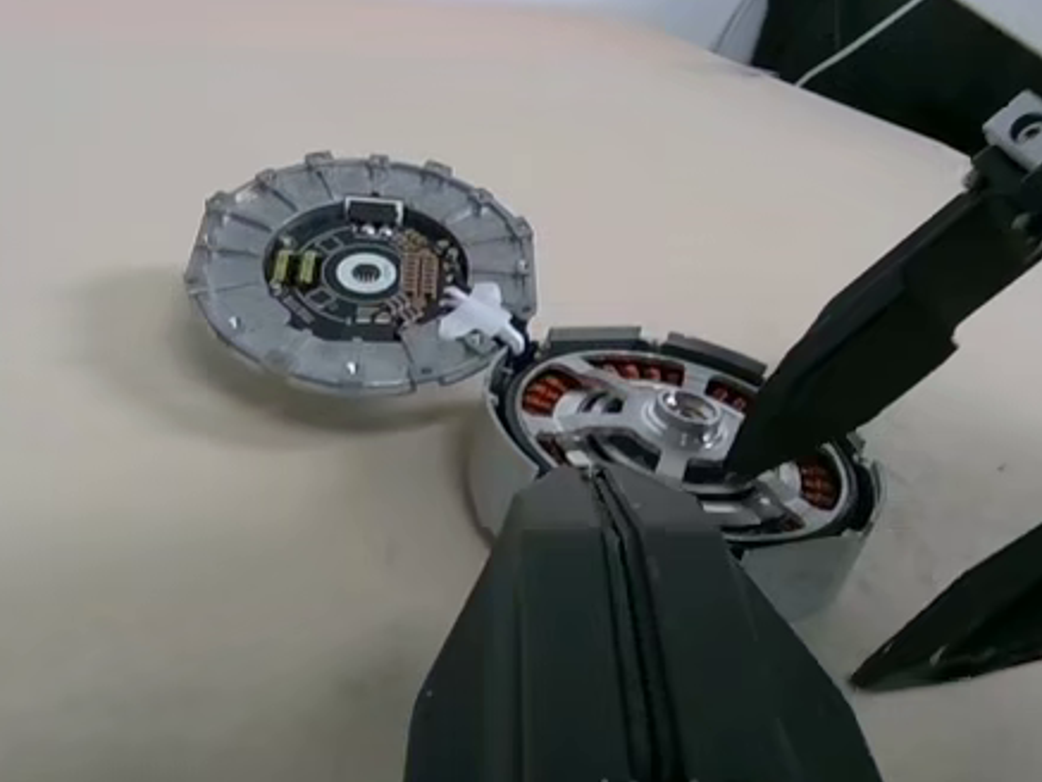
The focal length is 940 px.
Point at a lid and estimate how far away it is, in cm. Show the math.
Location: (330, 270)
Endpoints: (187, 274), (532, 274)
Apparent size = 532 - 187 = 345 px
Real size ≈ 8.5 cm
Depth = focal length × real size / apparent size = 940 × 8.5 / 345 = 23.2 cm
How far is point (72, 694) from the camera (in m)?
0.153
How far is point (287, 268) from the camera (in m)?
0.238
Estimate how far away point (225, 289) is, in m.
0.226
